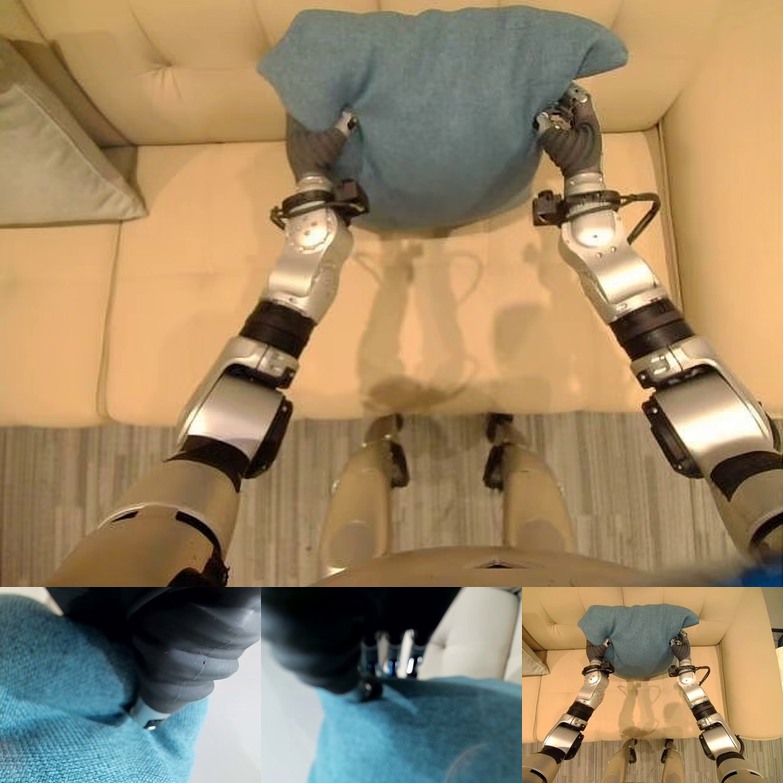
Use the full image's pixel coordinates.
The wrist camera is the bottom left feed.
lens-to-pixel 146,775 distance	7.6 cm
lens-to-pixel 173,618 distance	6.4 cm
estimated depth of pixel 137,592	6.8 cm
pixel 173,618 to pixel 19,721 dist	9.2 cm
range to pixel 170,666	6.7 cm
camera depth of pixel 176,614	6.3 cm
est. distance pixel 137,592 to pixel 251,607	5.3 cm
depth at pixel 251,607	5.3 cm
